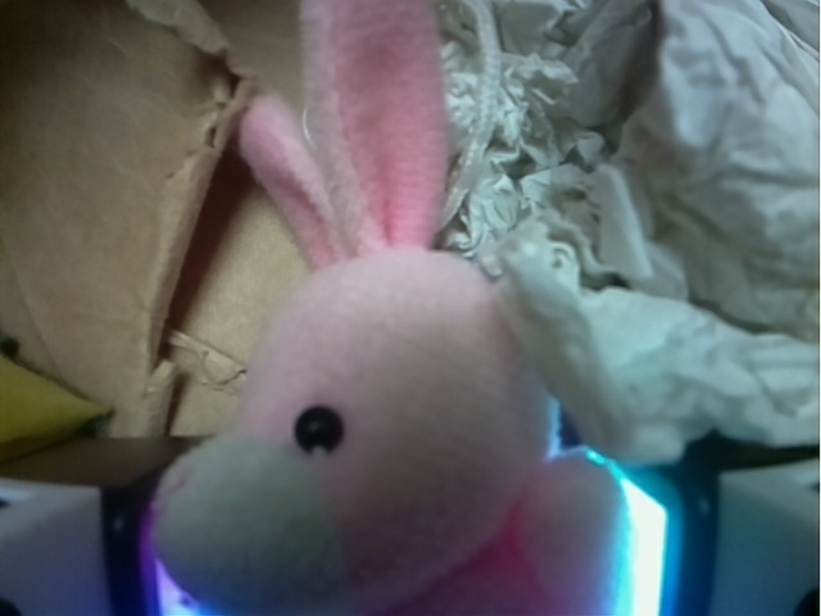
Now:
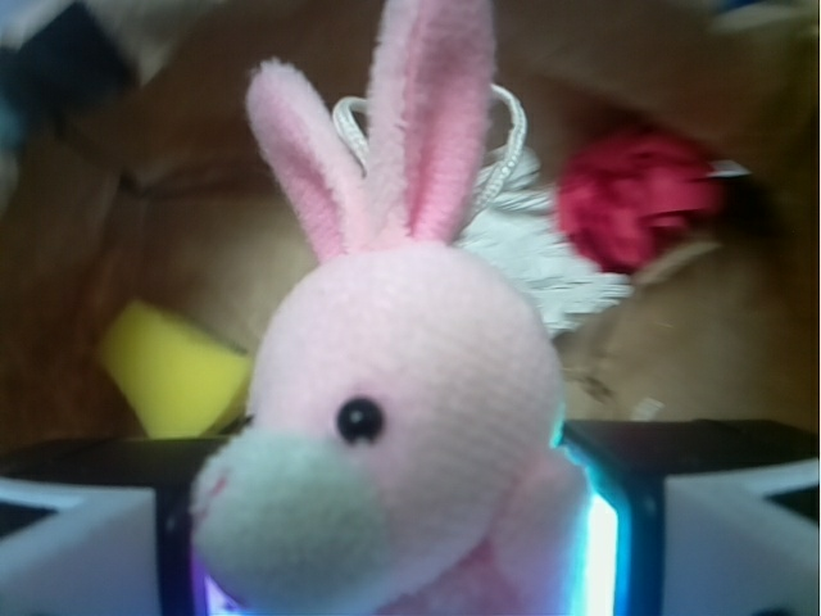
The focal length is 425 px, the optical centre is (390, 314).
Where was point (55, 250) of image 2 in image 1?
out of view
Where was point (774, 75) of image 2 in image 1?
out of view
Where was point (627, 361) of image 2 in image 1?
out of view
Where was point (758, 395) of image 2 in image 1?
out of view
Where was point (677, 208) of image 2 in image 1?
out of view
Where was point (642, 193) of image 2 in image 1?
out of view
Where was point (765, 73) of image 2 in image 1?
out of view
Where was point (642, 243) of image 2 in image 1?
out of view
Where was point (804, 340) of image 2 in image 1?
out of view
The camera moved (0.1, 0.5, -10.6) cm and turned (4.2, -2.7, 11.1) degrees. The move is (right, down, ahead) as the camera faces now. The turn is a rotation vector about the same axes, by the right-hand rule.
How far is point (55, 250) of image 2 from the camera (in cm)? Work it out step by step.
Match in image 1: out of view, so can't triangulate
Depth ≈ 14.5 cm
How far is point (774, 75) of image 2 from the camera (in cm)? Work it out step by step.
Match in image 1: out of view, so can't triangulate
Depth ≈ 9.1 cm
